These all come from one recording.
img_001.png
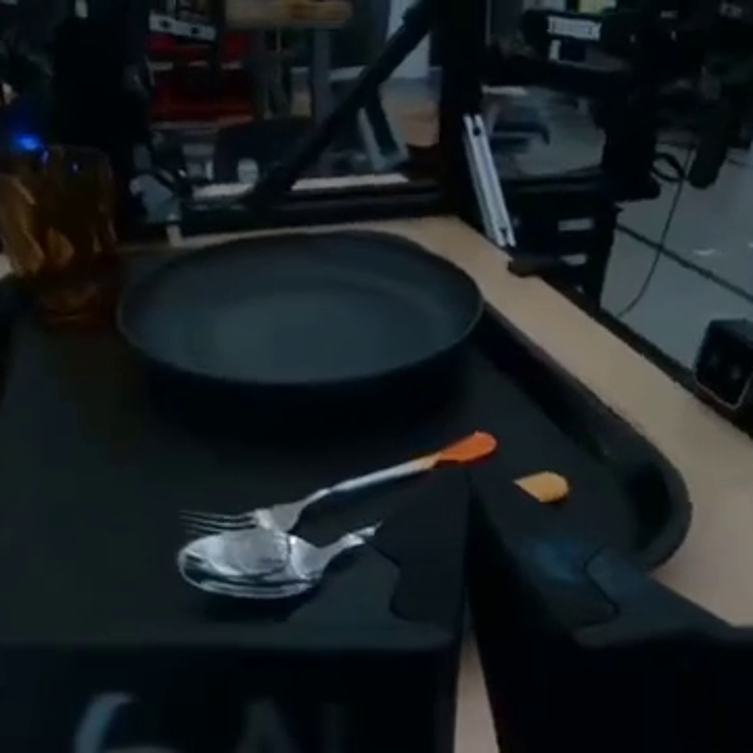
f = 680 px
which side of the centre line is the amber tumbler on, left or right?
Left
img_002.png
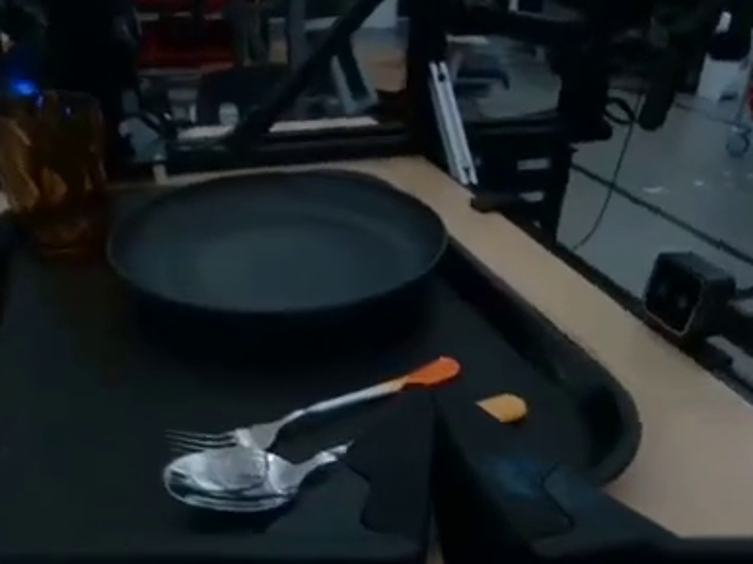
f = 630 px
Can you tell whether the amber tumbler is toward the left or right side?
Left
